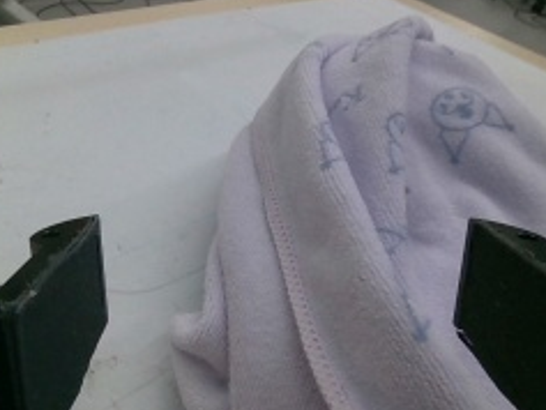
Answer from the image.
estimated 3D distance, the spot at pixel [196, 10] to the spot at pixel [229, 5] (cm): 3.7
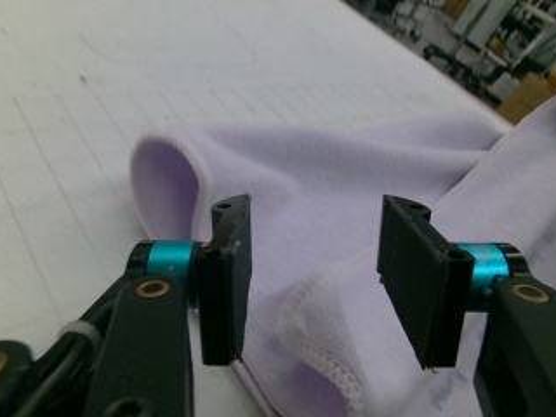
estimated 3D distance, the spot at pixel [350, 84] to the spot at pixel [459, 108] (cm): 18.2
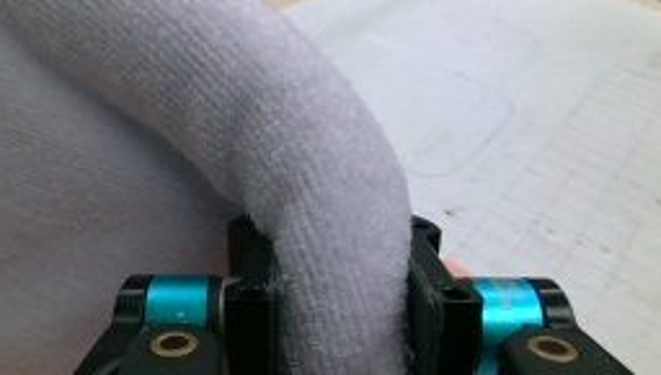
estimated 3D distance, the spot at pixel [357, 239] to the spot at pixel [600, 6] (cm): 67.2
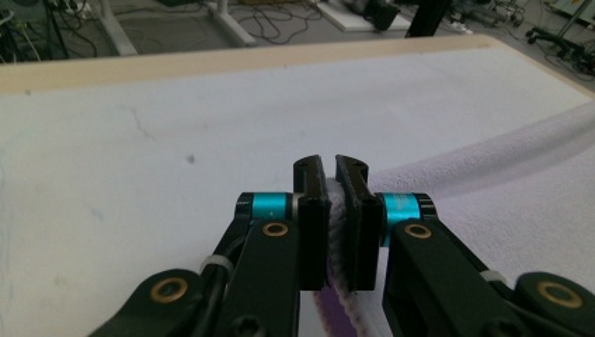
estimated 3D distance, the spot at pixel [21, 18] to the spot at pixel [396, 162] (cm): 143.8
